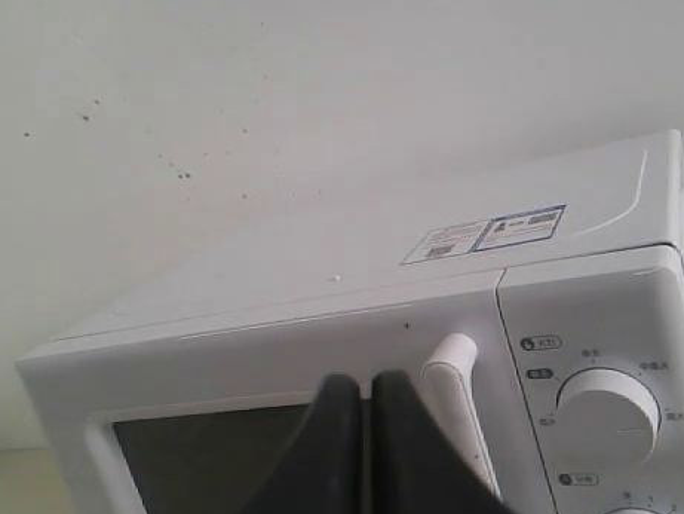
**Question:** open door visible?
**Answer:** No.

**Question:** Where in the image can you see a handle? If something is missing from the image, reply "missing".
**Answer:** (x=457, y=403)

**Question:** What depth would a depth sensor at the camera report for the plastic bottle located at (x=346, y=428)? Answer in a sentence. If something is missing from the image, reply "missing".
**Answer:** missing

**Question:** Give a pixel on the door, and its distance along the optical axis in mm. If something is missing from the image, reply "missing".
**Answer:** (x=205, y=483), 492 mm

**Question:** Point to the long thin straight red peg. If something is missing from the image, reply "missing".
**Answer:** missing

